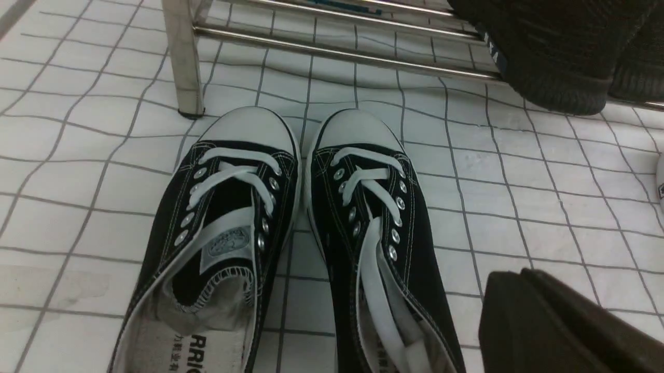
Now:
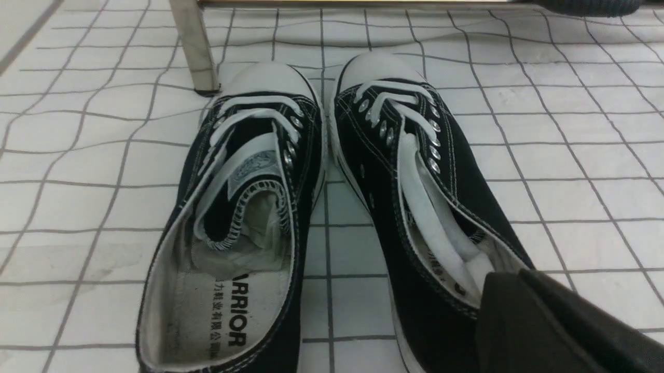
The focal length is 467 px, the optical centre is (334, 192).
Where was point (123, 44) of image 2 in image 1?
[111, 44]
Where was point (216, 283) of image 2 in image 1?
[176, 334]
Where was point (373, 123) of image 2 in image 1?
[344, 201]
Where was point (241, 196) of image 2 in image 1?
[212, 277]
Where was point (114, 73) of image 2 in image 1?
[99, 77]
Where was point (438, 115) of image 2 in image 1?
[405, 190]
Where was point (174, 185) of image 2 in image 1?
[148, 215]
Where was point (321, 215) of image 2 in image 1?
[284, 264]
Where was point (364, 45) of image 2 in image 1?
[350, 84]
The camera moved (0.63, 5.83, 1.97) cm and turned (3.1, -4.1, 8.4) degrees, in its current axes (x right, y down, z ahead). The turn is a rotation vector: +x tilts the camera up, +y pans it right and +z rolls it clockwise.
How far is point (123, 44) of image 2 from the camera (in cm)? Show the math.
Match in image 1: (111, 44)
Lens distortion: small
Without the rotation = (111, 44) rotated by (-3.1, 4.1, -8.4) degrees = (137, 106)
Shift in y = 106 - 44 = 62 px
Pixels from centre = 106 - 192 = -86 px
Depth = (focal length * move down - pixels from centre * move ahead) / shift = (467 * 5.83 - (-86) * 1.97) / 62 = (2722.61 - (-169.42)) / 62 = 2892.03 / 62 = 46.6 cm
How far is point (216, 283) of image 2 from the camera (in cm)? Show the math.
Match in image 1: (176, 334)
Lens distortion: small
Without the rotation = (176, 334) rotated by (-3.1, 4.1, -8.4) degrees = (234, 378)
Shift in y = 378 - 283 = 95 px
Pixels from centre = 378 - 192 = 186 px
Depth = (focal length * move down - pixels from centre * move ahead) / shift = (467 * 5.83 - 186 * 1.97) / 95 = (2722.61 - 366.42) / 95 = 2356.19 / 95 = 24.8 cm
